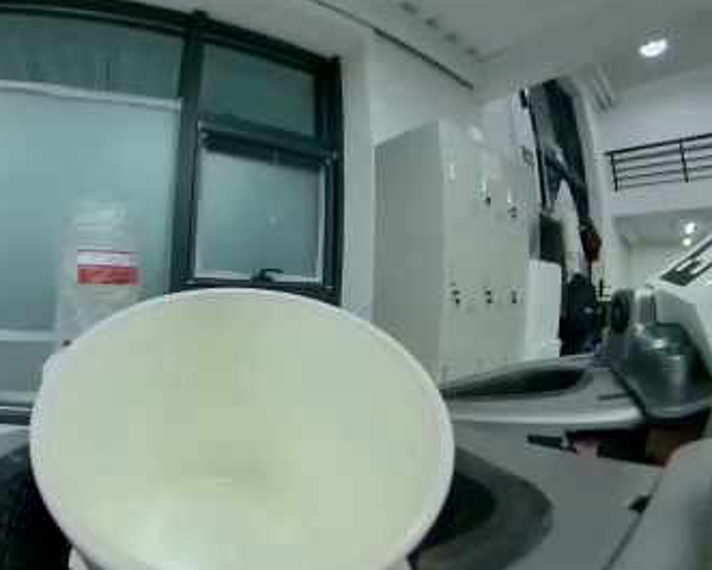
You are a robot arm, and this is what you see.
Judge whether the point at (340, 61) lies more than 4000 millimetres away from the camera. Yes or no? No
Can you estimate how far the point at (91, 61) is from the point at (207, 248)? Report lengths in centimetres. 117 centimetres
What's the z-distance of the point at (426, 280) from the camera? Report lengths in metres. 1.48 metres
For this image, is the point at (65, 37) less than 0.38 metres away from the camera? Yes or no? No
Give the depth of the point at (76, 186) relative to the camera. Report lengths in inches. 40 inches
